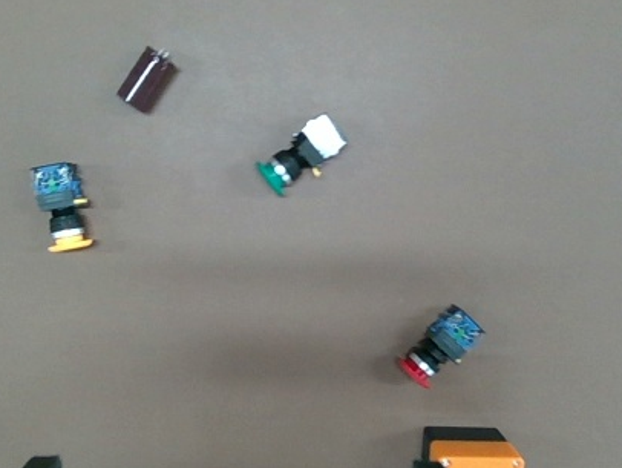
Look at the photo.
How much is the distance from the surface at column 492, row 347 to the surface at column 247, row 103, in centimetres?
33.1 centimetres

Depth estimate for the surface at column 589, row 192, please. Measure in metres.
0.569 metres

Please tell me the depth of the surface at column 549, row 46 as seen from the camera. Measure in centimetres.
55.0 centimetres

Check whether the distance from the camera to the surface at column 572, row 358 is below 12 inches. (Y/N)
N

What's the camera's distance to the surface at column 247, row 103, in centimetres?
54.3 centimetres

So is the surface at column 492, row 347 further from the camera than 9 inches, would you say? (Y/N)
Y

